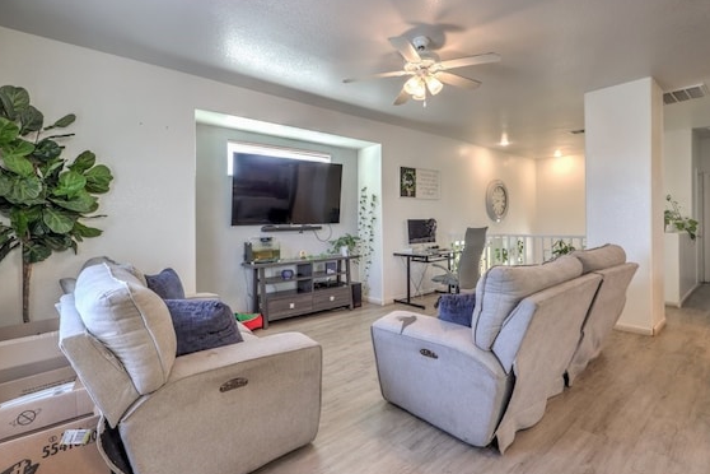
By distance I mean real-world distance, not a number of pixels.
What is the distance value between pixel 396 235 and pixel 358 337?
6.34 ft

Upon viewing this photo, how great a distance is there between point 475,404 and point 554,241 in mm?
4706

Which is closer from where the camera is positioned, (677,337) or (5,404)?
(5,404)

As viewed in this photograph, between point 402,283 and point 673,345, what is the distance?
9.94 ft

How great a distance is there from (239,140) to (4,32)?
6.53ft

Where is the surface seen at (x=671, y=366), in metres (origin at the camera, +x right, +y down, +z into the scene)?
(2.47, 1.01, 2.83)

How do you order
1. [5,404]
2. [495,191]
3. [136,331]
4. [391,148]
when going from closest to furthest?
[136,331], [5,404], [391,148], [495,191]

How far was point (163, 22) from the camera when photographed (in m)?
2.46

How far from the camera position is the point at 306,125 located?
415 cm

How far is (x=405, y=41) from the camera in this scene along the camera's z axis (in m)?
2.31

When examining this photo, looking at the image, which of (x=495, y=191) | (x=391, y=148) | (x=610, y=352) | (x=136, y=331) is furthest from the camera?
(x=495, y=191)

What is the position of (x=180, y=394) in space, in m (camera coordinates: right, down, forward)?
(-0.69, 0.62, 1.45)

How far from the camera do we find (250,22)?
2.45m

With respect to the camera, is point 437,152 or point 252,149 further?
point 437,152

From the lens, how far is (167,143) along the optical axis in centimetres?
320

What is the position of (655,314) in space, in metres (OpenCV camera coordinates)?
(3.02, 0.77, 3.63)

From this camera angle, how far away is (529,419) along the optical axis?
2025 millimetres

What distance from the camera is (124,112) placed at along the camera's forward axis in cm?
299

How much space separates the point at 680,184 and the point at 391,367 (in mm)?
6088

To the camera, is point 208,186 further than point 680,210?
No

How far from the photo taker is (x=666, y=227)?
4.93m

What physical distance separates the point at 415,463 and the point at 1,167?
3.09 meters

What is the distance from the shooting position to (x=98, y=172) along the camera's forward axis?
2795 millimetres
